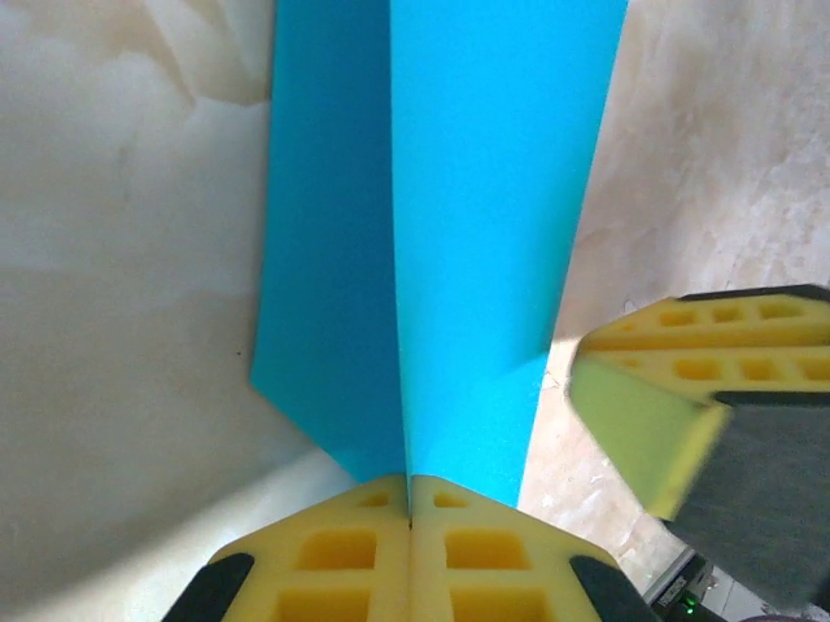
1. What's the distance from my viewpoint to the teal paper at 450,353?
12.0cm.
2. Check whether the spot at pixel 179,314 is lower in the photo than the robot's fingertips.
No.
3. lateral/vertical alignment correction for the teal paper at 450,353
0.9cm right / 1.1cm up.
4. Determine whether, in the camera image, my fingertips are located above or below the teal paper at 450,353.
Below.
